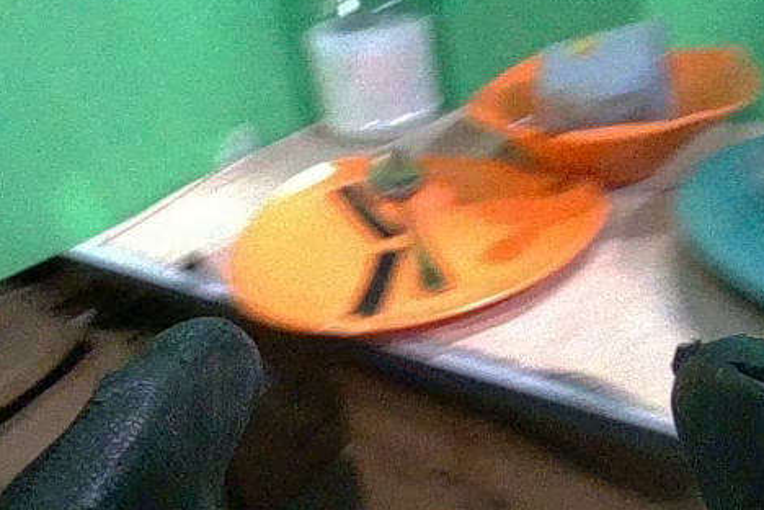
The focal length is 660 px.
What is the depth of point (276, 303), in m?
0.34
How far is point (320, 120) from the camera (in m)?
0.60
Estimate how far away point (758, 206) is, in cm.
34.7
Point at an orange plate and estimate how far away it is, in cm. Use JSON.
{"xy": [495, 229], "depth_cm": 38.2}
